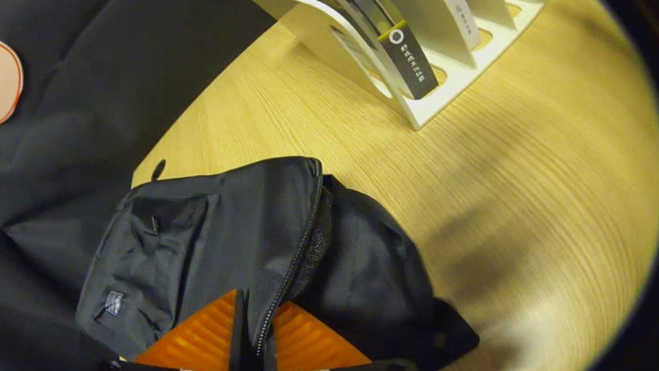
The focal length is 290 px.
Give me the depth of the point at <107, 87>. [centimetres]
Depth: 44.9cm.
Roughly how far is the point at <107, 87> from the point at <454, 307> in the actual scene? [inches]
About 29.1in apart.
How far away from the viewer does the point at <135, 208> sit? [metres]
Close to 0.357m.
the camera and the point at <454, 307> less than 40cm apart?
Yes
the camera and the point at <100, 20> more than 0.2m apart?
Yes
